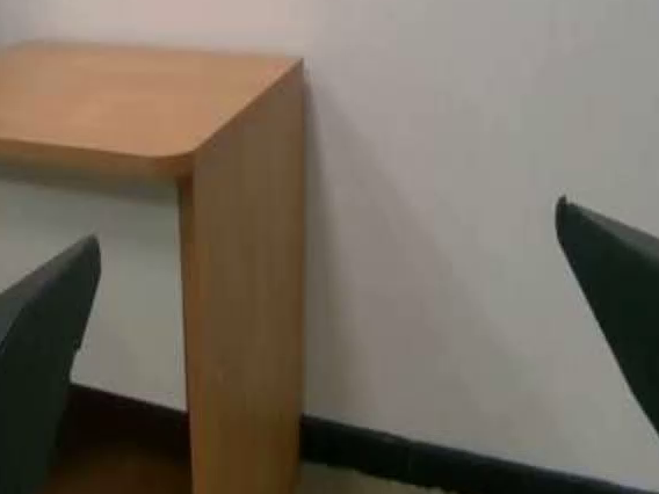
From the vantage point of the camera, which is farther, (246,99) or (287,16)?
(287,16)

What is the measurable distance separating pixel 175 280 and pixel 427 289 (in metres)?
0.402

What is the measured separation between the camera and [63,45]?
709 millimetres

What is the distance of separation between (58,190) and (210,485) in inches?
8.77

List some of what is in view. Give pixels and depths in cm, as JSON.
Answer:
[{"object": "table", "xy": [55, 96], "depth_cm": 49.2}]

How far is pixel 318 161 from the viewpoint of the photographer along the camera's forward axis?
0.720 meters

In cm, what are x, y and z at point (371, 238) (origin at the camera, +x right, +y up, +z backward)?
(5.3, 1.0, -73.6)

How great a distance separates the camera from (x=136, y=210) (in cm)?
40.7

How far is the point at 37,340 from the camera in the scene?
0.319ft

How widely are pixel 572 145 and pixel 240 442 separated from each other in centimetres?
43.9

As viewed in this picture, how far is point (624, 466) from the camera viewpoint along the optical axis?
75.9cm

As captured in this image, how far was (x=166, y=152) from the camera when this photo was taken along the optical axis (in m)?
0.378

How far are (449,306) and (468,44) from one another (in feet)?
0.818

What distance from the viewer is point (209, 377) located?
46.0 centimetres

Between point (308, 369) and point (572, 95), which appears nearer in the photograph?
point (572, 95)

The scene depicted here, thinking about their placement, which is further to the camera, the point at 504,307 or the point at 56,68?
the point at 504,307

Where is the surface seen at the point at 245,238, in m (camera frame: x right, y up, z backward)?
(-0.077, 0.006, -0.516)

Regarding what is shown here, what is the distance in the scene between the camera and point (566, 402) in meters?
0.749
